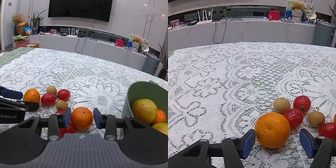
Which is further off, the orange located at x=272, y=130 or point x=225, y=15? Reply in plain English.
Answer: point x=225, y=15
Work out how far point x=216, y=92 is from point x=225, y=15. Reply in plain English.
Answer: Straight line: 173.0 cm.
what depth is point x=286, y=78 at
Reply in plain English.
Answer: It's roughly 30.5 cm from the lens.
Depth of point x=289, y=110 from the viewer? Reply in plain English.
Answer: Looks like 19.1 cm.
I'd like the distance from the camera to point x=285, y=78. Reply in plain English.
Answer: It's about 30.0 cm away.
